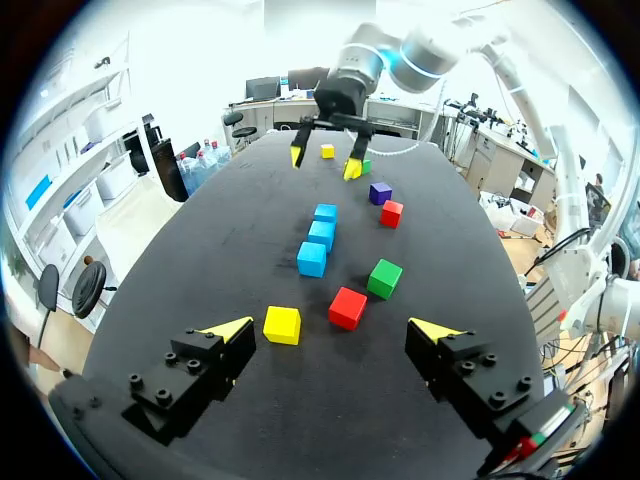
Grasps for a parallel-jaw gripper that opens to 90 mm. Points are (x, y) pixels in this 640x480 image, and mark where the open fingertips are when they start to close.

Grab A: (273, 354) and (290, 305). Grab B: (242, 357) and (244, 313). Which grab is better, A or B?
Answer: A

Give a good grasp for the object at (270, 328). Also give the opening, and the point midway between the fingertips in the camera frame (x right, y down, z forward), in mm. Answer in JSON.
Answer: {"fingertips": [[261, 326], [310, 332]], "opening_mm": 54, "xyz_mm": [-47, 89, 206]}

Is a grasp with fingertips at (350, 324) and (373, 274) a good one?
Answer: No

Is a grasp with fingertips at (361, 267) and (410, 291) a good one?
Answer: Yes

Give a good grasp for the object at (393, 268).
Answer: [[364, 274], [401, 292]]

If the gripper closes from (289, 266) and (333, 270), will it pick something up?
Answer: Yes

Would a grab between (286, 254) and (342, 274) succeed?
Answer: Yes

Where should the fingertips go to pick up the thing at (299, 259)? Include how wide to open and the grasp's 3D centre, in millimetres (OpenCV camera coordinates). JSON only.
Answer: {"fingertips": [[293, 260], [332, 267]], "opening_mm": 53, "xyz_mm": [-22, 25, 271]}

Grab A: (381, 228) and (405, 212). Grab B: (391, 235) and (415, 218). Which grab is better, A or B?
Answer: A

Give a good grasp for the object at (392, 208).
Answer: [[376, 213], [404, 222]]

